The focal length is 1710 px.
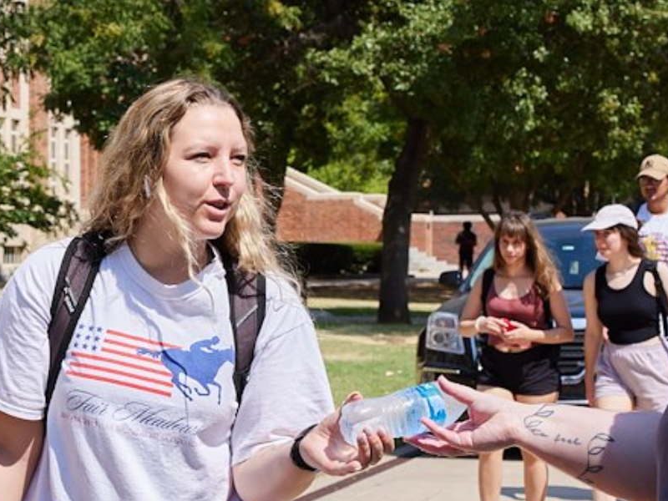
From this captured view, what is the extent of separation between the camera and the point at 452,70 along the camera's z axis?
1004 inches

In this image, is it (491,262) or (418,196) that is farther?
(418,196)

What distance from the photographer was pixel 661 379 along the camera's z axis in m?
9.49

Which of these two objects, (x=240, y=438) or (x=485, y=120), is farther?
(x=485, y=120)

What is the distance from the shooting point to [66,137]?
5173 cm

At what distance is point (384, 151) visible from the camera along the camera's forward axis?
49034 millimetres

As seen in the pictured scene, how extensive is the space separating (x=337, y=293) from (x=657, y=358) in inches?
1358

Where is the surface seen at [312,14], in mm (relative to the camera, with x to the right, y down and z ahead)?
(-358, -3942, 28610)

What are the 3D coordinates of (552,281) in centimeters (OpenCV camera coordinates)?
(124, 18, 989)

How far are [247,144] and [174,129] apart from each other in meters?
0.20

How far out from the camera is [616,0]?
2486cm

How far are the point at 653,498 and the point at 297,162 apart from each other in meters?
30.5

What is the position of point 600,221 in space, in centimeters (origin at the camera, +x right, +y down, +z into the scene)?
(143, -16, 937)

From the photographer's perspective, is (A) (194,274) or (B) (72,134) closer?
(A) (194,274)

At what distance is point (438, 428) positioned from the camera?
142 inches

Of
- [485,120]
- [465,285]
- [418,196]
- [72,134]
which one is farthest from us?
[418,196]

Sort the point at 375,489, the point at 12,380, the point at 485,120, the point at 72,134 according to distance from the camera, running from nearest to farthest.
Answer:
the point at 12,380, the point at 375,489, the point at 485,120, the point at 72,134

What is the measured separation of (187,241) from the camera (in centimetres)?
374

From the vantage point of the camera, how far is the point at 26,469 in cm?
374

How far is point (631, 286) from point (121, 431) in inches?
247

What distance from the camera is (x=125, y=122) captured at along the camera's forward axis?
388 centimetres

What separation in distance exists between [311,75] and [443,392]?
2379 cm

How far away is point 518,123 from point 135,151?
22166 millimetres
